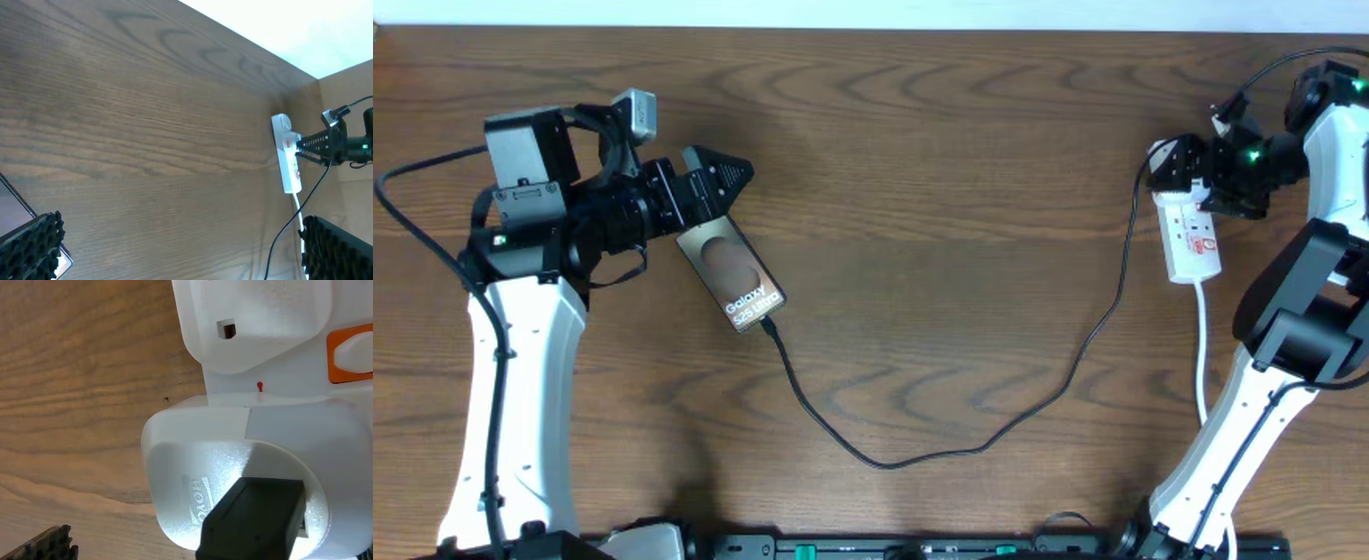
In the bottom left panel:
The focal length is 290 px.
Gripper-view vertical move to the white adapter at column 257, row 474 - Up.
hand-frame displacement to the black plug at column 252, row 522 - 10 millimeters right; 35 millimeters up; 30 millimeters back.
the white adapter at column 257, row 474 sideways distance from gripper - 14 millimeters right.
